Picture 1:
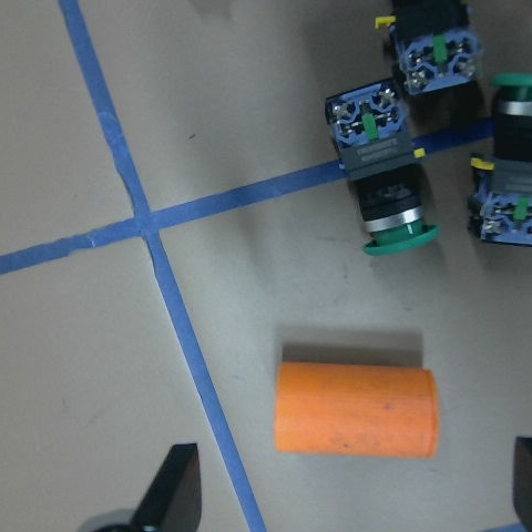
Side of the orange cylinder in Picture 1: right.
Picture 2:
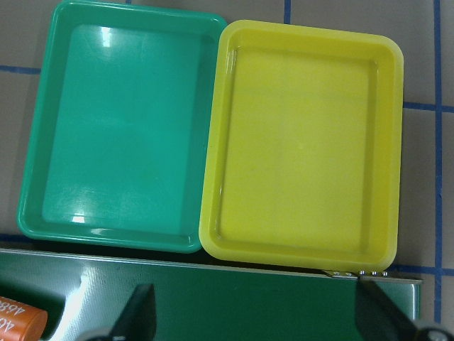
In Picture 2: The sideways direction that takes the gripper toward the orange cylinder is left.
